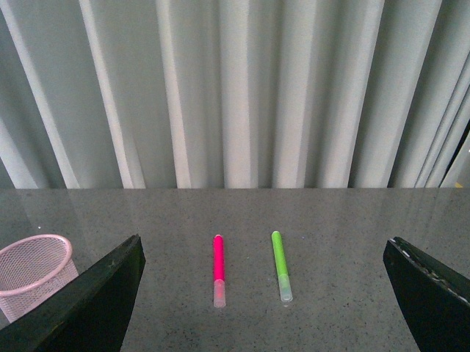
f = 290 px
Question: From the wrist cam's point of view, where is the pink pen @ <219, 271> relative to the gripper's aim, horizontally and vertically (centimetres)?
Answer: Left by 3cm / down by 26cm.

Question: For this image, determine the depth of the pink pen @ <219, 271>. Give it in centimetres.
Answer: ~43cm.

